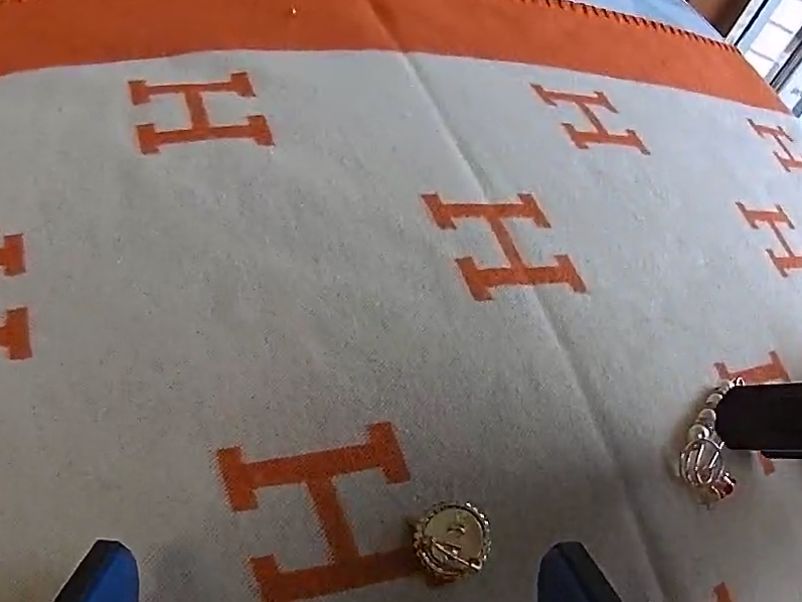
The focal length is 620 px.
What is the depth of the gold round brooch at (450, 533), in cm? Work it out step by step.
Physical span ≈ 1.9 cm
Opposite edges: (438, 503), (466, 574)
Span in pixels = √((466 − 438)² + (574 − 503)²) = 76 px
Depth = focal length × physical span / span in pixels = 620 × 1.9 / 76 = 15.5 cm
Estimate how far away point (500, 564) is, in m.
0.149
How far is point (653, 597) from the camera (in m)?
0.151
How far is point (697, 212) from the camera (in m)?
0.232
